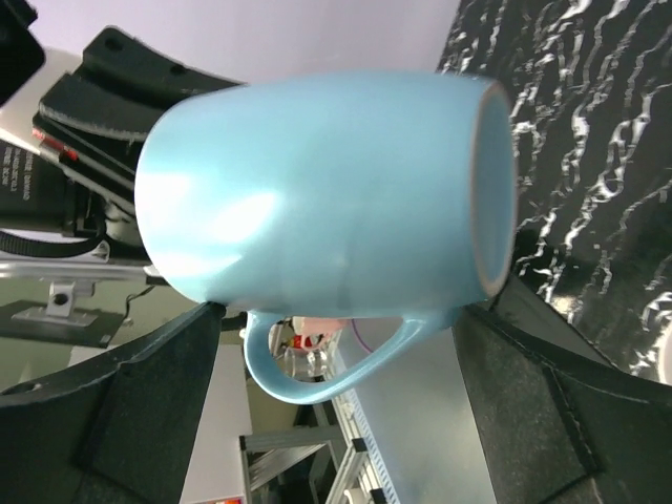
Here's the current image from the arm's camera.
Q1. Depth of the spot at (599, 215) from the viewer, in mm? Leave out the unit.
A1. 404

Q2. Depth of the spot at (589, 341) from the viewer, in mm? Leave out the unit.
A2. 404

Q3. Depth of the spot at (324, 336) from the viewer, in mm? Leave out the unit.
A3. 1070

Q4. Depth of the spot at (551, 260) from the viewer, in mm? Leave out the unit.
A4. 451

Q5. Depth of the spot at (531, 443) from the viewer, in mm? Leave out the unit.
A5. 88

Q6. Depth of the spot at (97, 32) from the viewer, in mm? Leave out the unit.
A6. 576

